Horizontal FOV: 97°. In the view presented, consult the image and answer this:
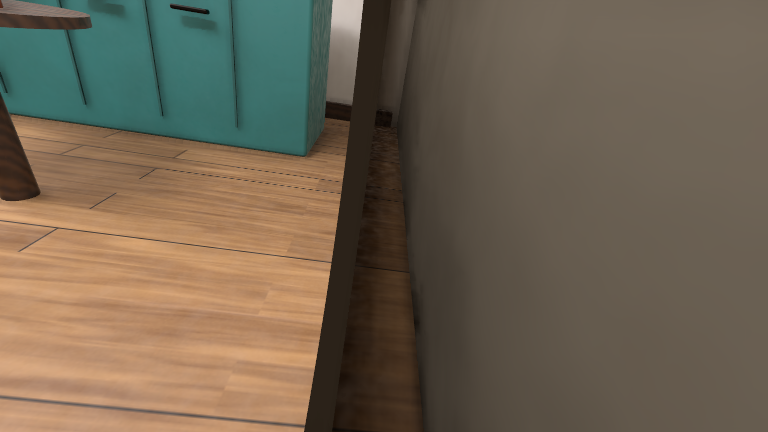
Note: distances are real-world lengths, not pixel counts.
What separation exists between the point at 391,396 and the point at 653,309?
0.644 meters

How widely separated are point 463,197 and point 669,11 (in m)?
0.420

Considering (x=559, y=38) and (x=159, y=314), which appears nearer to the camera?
(x=559, y=38)

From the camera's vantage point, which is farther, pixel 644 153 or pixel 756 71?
pixel 644 153

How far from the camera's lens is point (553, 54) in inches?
14.46

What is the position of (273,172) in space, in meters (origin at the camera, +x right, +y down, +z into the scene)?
(-0.533, -0.210, 1.660)

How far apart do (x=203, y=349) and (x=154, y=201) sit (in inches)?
29.95

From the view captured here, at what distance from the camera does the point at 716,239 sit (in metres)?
0.174

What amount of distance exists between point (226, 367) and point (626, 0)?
33.89 inches

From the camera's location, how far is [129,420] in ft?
2.035

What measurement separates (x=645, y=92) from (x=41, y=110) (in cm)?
252.6

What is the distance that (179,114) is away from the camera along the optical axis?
5.837ft

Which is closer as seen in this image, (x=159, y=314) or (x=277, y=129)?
(x=159, y=314)

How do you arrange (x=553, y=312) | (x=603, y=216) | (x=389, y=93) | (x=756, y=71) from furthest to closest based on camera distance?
(x=389, y=93) → (x=553, y=312) → (x=603, y=216) → (x=756, y=71)

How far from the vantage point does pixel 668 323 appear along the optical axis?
194 millimetres

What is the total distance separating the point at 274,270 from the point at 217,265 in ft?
0.541

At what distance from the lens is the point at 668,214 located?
0.666ft

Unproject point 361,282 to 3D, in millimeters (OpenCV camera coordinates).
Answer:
(-69, 203, 1048)

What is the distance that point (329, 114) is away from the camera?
271.5 centimetres

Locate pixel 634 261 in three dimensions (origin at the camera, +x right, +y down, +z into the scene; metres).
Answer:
(0.162, 0.030, 0.223)

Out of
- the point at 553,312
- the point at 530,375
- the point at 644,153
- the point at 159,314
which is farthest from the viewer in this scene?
the point at 159,314

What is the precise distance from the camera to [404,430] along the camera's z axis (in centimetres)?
67.8

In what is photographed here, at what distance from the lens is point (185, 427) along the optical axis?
2.048 ft
